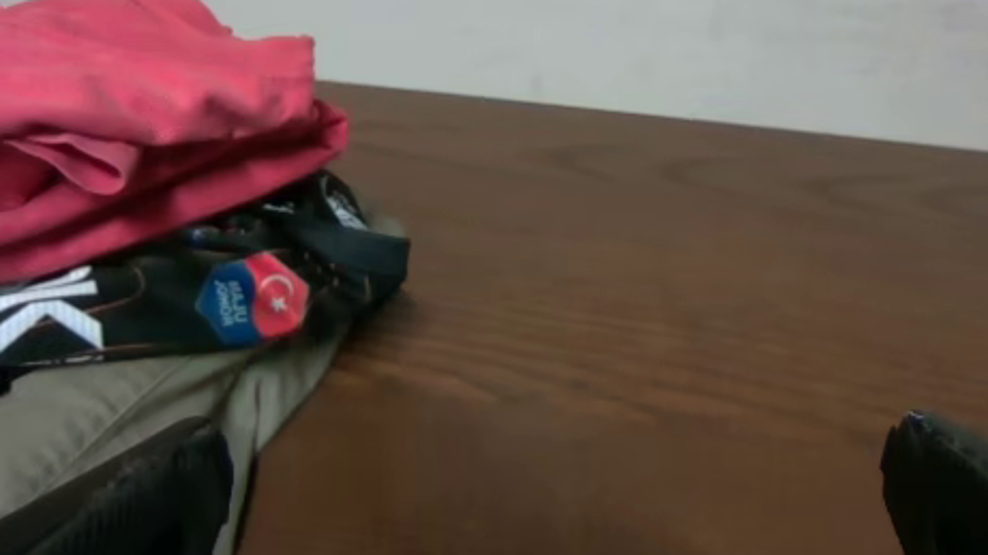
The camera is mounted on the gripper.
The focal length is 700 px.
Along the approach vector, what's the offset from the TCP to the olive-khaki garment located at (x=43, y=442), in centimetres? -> 8.8 cm
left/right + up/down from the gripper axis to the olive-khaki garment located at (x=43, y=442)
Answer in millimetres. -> left by 160 mm and down by 88 mm
